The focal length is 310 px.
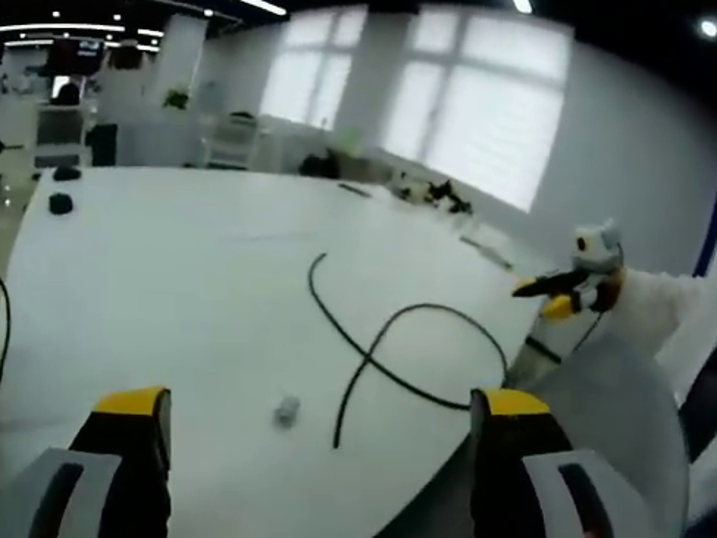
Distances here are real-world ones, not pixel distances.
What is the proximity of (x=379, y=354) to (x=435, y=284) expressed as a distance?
14.55 inches

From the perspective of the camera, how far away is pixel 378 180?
2.59 metres

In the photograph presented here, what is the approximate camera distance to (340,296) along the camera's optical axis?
0.58 meters

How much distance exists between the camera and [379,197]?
5.163 ft

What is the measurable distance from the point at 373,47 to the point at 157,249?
130.96 inches

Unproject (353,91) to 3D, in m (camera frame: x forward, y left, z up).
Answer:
(3.029, 0.009, 1.934)

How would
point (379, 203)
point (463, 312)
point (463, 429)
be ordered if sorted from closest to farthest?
point (463, 429) → point (463, 312) → point (379, 203)

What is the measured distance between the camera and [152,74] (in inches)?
145.30

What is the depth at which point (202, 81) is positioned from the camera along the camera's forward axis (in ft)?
15.78

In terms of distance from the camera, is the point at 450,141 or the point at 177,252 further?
the point at 450,141

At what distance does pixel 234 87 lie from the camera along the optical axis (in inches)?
170.93

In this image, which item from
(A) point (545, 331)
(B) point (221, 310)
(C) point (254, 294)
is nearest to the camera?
(B) point (221, 310)

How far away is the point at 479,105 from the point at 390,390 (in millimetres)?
2670

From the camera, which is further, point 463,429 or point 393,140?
point 393,140

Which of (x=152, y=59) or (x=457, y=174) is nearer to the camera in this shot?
(x=457, y=174)

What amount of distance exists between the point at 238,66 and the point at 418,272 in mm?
5272

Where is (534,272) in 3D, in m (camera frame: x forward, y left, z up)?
(1.304, -0.832, -0.028)

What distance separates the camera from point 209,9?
3285 mm

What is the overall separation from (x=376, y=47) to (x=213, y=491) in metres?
3.64

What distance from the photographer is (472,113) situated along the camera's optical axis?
2.36m

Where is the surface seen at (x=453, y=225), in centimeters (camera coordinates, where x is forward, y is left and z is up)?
(155.7, -49.6, 21.8)

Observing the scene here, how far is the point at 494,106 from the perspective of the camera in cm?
222.3

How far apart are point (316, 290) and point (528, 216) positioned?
89.56 inches
